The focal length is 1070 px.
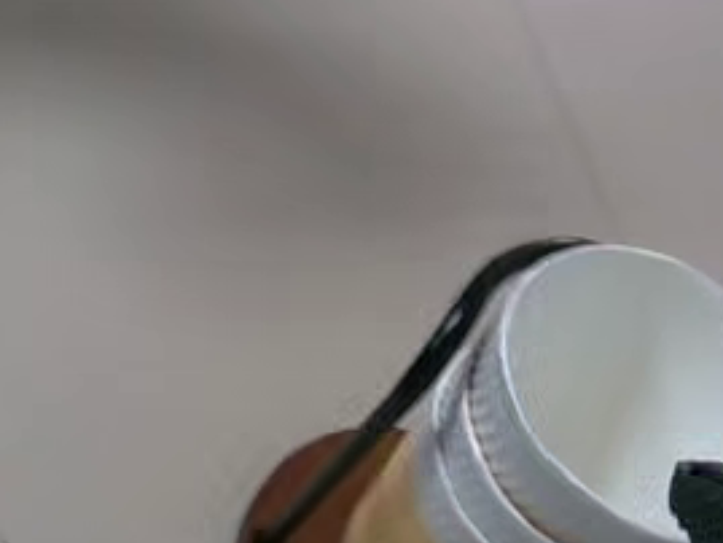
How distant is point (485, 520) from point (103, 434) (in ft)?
0.44

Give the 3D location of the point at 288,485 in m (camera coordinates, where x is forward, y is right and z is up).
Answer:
(0.312, -0.021, -0.064)

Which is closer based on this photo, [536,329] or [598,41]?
[536,329]

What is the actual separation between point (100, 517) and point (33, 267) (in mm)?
84

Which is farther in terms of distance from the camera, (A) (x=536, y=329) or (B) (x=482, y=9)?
(B) (x=482, y=9)

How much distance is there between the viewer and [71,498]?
288 millimetres

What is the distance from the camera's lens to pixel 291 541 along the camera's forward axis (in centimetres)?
29.9

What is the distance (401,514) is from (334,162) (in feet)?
0.57

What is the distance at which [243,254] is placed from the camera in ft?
1.17

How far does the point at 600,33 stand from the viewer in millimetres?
490

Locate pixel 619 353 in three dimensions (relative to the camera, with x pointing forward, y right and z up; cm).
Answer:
(22.7, 5.2, -1.7)

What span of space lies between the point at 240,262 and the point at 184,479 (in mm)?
81

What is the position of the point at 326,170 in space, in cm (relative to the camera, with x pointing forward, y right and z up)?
(39.2, -1.3, 3.6)

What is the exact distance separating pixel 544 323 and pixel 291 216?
16.7 centimetres

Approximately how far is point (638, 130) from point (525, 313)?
26.9 cm

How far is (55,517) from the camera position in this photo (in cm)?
28.3

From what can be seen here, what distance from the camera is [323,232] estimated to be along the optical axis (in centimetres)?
37.4

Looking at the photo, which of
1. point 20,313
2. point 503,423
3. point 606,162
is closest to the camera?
point 503,423

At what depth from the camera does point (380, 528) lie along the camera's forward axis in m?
0.27

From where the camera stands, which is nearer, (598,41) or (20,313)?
(20,313)

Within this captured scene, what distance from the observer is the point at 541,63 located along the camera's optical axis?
46.6 cm

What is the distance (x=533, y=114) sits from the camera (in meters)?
0.45

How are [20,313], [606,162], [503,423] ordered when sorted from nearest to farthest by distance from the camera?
[503,423]
[20,313]
[606,162]
